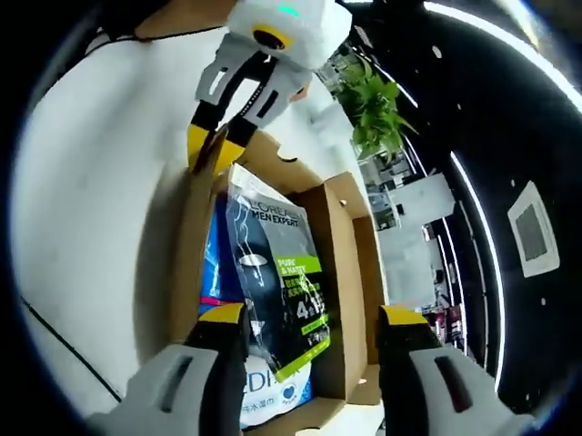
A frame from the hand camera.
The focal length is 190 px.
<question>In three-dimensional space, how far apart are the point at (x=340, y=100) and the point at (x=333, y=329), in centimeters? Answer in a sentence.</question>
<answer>In the real scene, the point at (x=340, y=100) and the point at (x=333, y=329) are separated by 64.6 centimeters, point to point.</answer>
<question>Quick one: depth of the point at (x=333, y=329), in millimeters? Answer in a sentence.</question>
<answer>The distance from the camera to the point at (x=333, y=329) is 187 millimeters.</answer>
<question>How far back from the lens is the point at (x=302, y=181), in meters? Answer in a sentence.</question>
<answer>The point at (x=302, y=181) has a depth from the camera of 0.252 meters.</answer>
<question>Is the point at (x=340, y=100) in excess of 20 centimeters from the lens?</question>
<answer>yes</answer>
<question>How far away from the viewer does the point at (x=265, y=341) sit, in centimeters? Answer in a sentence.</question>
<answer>Relative to the camera, the point at (x=265, y=341) sits at a depth of 10.3 centimeters.</answer>
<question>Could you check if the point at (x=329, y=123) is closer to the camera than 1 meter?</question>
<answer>yes</answer>
